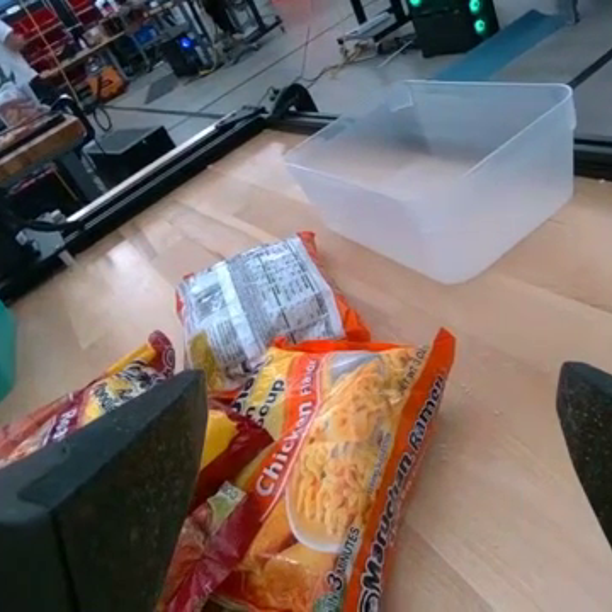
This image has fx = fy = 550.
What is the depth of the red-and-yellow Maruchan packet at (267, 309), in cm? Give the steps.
Actual size ≈ 9.3 cm
Edges: (187, 339), (332, 286)
Size in pixels = √((332 - 187)² + (339 - 286)²) = 154 px
Depth = focal length · actual size / size in pixels = 550 · 9.3 / 154 = 33.2 cm
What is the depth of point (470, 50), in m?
3.491
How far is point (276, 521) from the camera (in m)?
0.209
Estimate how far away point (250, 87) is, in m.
4.668
